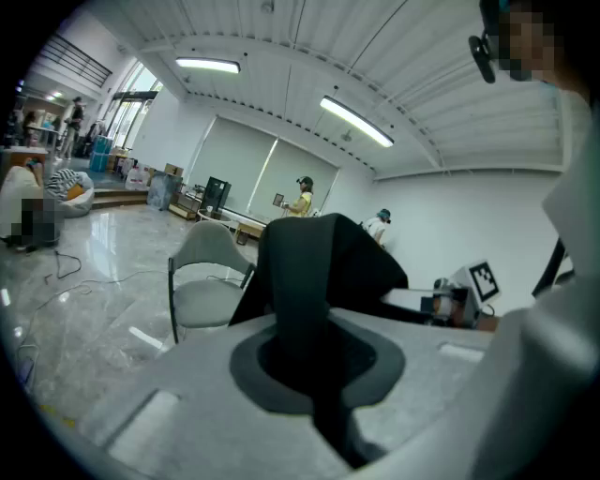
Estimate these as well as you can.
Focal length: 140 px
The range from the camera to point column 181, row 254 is 2.1 ft.
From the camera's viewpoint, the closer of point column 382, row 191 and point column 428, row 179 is point column 428, row 179.
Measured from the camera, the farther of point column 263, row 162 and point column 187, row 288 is point column 263, row 162.
